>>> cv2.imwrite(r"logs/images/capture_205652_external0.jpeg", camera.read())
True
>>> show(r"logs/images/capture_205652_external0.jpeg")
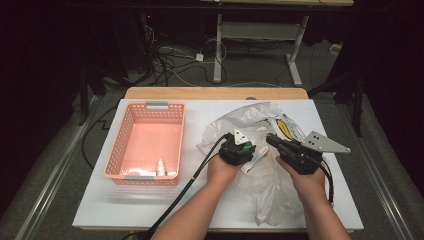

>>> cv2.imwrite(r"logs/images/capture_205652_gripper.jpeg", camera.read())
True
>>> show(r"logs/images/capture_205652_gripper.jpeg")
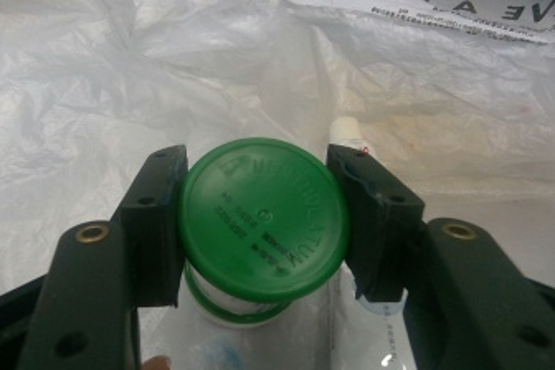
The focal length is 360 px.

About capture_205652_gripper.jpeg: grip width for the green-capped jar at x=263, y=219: 3.6 centimeters
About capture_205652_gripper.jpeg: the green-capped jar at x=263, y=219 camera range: 7.6 centimeters
